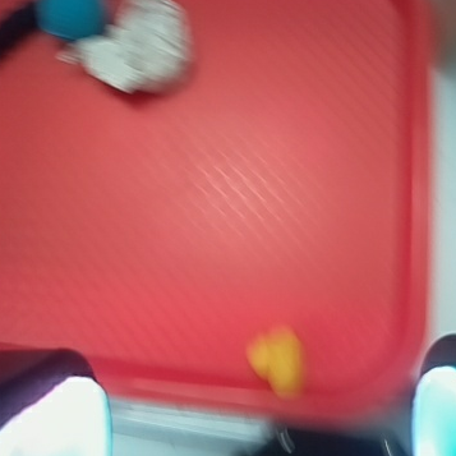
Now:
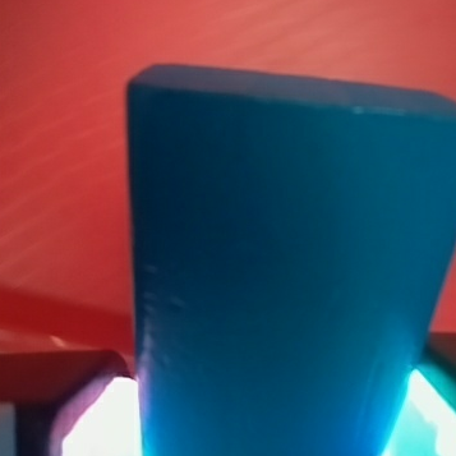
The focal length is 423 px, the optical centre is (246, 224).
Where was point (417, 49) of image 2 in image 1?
[111, 155]
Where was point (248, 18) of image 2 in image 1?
[24, 156]
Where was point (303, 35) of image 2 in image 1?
[51, 159]
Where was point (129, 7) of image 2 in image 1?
out of view
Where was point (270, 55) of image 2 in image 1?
[36, 172]
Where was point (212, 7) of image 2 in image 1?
[7, 153]
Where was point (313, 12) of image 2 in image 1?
[55, 147]
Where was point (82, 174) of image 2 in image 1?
out of view
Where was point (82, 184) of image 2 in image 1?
out of view
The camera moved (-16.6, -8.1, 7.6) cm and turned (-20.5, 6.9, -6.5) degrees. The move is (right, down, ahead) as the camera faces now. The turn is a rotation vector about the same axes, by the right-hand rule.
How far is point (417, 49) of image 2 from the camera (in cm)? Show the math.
In image 1: (111, 155)
Lens distortion: too large to triangulate
Depth: about 14.7 cm
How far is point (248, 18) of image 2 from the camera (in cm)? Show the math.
In image 1: (24, 156)
Lens distortion: too large to triangulate
Depth: about 14.3 cm
